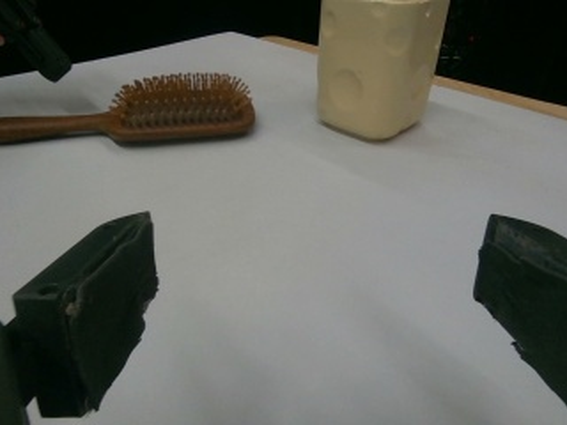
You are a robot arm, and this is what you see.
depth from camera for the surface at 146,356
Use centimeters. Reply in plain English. The distance between the camera and the surface at 146,356 comes out to 17.0 cm.
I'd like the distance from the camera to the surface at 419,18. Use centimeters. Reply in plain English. The surface at 419,18 appears at a camera distance of 27.4 cm.
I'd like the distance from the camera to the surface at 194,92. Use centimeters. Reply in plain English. From the lens, the surface at 194,92 is about 34.8 cm away.
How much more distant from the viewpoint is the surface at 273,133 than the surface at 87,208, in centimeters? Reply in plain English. The distance from the camera to the surface at 273,133 exceeds that to the surface at 87,208 by 9.2 cm.
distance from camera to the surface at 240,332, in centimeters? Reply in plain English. The camera is separated from the surface at 240,332 by 18.0 cm.
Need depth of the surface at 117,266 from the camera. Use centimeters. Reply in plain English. The surface at 117,266 is at a depth of 7.3 cm.
